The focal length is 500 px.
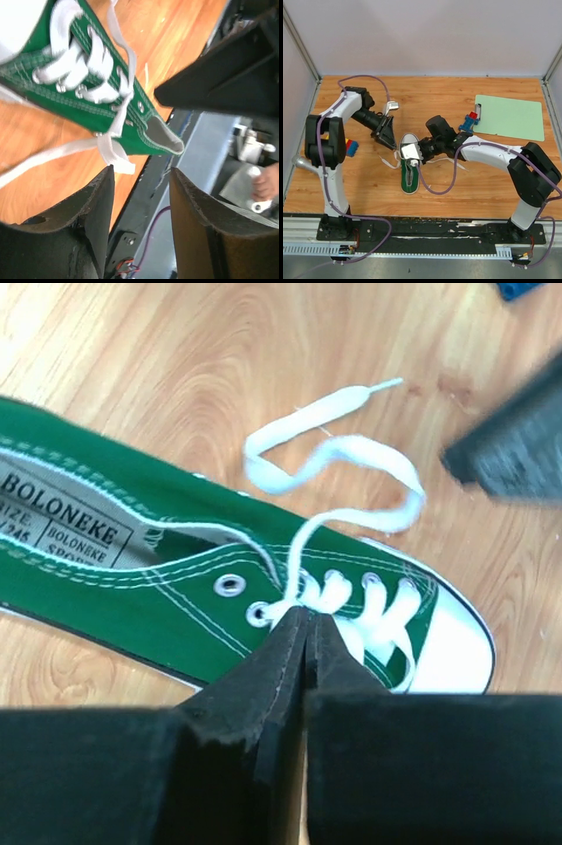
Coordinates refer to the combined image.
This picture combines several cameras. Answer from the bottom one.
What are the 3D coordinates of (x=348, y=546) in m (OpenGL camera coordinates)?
(0.028, 0.007, -0.207)

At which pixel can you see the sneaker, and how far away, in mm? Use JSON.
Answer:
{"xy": [73, 576], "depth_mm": 149}

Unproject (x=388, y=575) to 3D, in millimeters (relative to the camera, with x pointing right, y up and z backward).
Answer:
(46, -5, -211)

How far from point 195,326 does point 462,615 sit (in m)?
0.177

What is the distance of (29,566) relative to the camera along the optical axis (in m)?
0.148

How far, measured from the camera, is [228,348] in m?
0.227

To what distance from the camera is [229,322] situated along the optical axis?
0.227 metres

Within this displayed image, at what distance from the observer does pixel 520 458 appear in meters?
0.116

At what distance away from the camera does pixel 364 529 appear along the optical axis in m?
0.251

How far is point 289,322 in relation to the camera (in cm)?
23.8

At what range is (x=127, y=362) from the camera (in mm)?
211

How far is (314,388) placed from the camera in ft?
0.799

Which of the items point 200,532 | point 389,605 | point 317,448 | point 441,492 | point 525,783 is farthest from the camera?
point 441,492

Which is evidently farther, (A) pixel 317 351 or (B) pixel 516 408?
(A) pixel 317 351

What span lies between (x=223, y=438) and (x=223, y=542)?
0.083 metres

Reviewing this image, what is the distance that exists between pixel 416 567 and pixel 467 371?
5.28 inches

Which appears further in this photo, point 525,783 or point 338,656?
point 338,656

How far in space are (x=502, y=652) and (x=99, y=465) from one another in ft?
0.818
